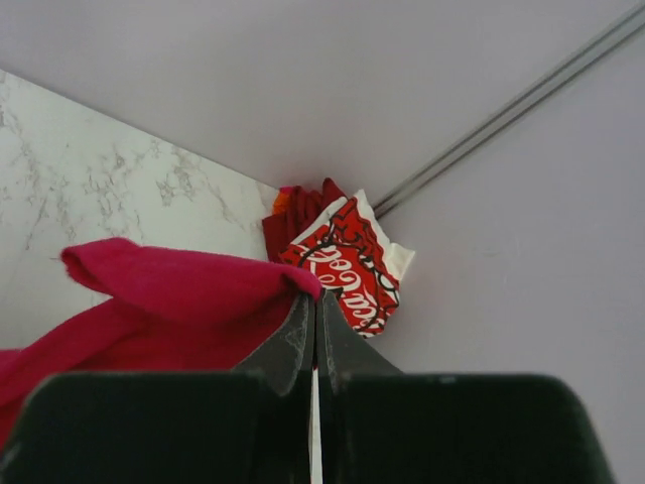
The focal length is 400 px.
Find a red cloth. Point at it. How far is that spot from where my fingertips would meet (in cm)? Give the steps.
Where the fingertips would meet: at (315, 298), depth: about 14.9 cm
Red cloth: at (280, 227), depth: about 70.2 cm
Forward = object depth - fingertip depth = 70.2 - 14.9 = 55.3 cm
Right of the fingertips: about -6.9 cm
Down from the fingertips: about -4.8 cm
Distance = sqrt(forward^2 + right^2 + down^2) = sqrt(55.3^2 + (-6.9)^2 + (-4.8)^2) = 55.9 cm
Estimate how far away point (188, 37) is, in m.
0.543
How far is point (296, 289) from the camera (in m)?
0.143
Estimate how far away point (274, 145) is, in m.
0.712
